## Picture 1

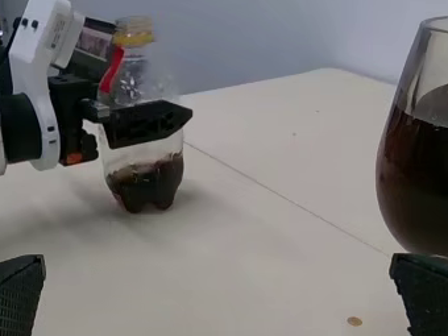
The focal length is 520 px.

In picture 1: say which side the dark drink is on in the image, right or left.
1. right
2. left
2.
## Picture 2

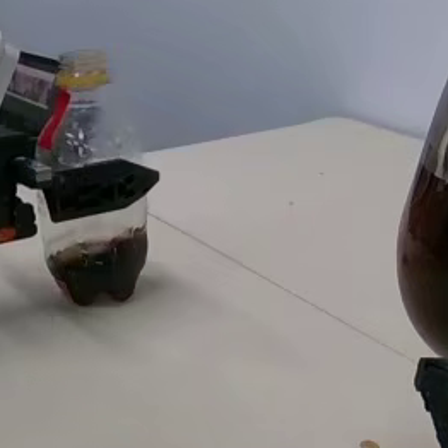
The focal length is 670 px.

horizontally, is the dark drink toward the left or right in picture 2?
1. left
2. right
1.
